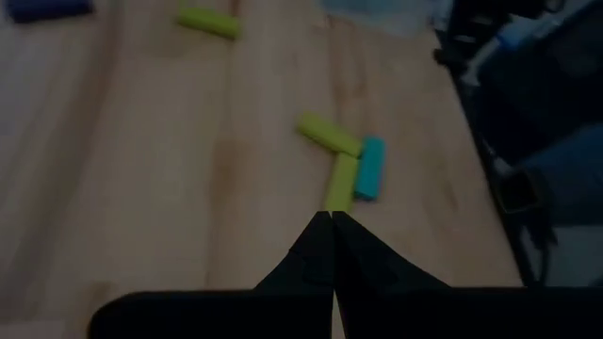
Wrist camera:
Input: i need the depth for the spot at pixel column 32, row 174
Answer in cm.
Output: Looks like 25.5 cm.
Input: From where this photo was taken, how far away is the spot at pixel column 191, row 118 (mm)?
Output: Somewhere near 318 mm.
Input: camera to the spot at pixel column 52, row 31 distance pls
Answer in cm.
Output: Looks like 32.1 cm.
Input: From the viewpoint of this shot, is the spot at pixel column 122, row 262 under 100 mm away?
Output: no
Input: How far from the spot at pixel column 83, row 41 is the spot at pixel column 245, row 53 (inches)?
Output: Best guess: 6.8 in.
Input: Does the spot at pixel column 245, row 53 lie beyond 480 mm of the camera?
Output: no
